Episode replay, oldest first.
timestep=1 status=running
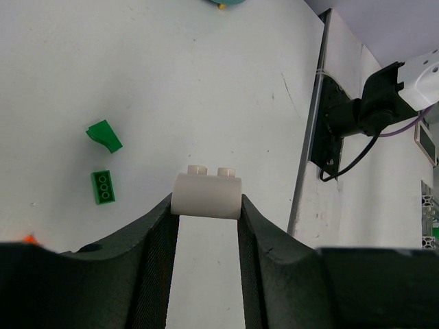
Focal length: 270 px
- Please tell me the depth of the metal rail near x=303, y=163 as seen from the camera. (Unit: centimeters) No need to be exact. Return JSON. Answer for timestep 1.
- {"estimate_cm": 46}
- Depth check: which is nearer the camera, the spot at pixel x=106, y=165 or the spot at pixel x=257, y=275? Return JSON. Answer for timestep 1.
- {"estimate": "spot at pixel x=257, y=275"}
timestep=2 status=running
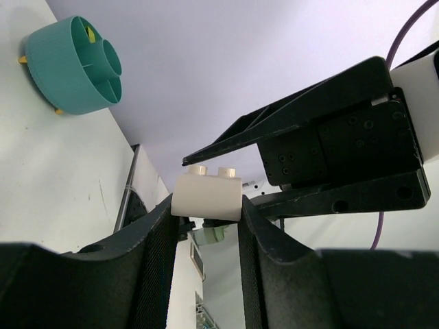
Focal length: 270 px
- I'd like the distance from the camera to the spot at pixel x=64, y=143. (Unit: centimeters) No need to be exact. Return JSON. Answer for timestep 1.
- {"estimate_cm": 25}
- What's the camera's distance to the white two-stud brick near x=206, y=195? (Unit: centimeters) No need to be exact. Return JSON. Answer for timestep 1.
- {"estimate_cm": 12}
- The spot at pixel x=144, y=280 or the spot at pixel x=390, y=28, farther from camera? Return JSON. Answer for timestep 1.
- {"estimate": "spot at pixel x=390, y=28"}
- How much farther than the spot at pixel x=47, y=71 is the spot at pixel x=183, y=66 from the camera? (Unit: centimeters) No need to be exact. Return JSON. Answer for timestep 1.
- {"estimate_cm": 9}
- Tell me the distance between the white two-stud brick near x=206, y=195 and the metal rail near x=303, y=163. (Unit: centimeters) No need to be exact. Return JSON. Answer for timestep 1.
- {"estimate_cm": 37}
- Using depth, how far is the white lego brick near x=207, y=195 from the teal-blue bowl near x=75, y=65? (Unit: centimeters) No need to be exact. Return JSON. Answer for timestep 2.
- {"estimate_cm": 37}
